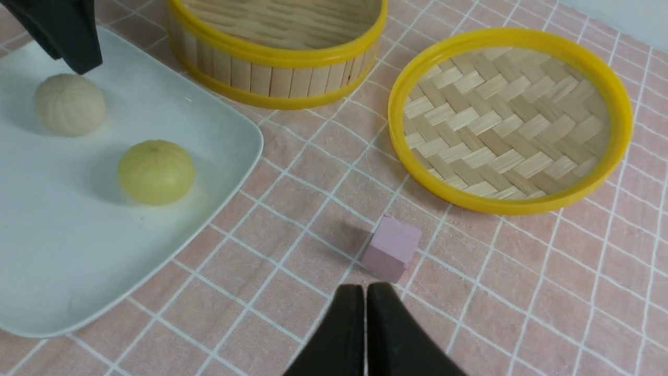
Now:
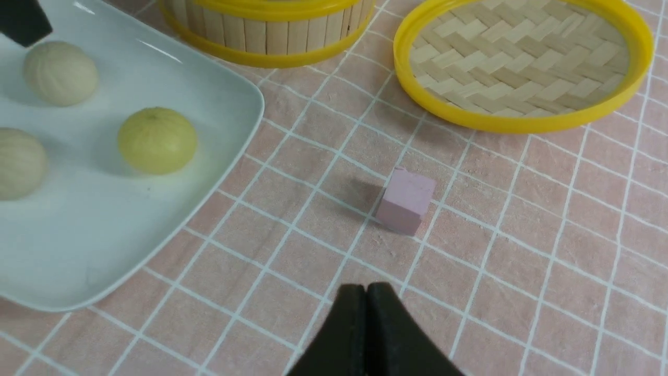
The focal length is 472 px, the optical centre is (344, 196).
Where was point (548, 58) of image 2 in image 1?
[535, 121]
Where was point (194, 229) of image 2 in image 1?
[182, 262]
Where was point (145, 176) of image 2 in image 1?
[140, 206]
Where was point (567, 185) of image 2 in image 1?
[546, 243]
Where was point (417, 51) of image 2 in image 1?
[412, 104]
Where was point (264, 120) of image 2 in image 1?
[261, 158]
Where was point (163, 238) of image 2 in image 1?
[151, 269]
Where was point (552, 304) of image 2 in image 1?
[525, 361]
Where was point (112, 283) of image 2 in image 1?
[98, 310]
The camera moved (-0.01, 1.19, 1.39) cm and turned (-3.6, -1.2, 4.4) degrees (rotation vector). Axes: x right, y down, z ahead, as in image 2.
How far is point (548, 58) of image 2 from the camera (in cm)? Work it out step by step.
Match in image 1: (535, 121)
Lens distortion: small
Corrected for the turn = (535, 121) rotated by (3.6, 1.2, -4.4) degrees = (542, 74)
Parallax in y = 74 - 58 = 16 px
Pixels from centre = 74 - 196 = -122 px
Depth = (focal length * move down - pixels from centre * move ahead) / parallax = (472 * 1.19 - (-122) * 1.39) / 16 = (561.68 - (-169.58)) / 16 = 731.26 / 16 = 45.7 cm
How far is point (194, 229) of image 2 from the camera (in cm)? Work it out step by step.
Match in image 1: (182, 262)
Lens distortion: small
Corrected for the turn = (182, 262) rotated by (3.6, 1.2, -4.4) degrees = (198, 243)
Parallax in y = 243 - 229 = 14 px
Pixels from centre = 243 - 196 = 47 px
Depth = (focal length * move down - pixels from centre * move ahead) / parallax = (472 * 1.19 - 47 * 1.39) / 14 = (561.68 - 65.33) / 14 = 496.35 / 14 = 35.5 cm
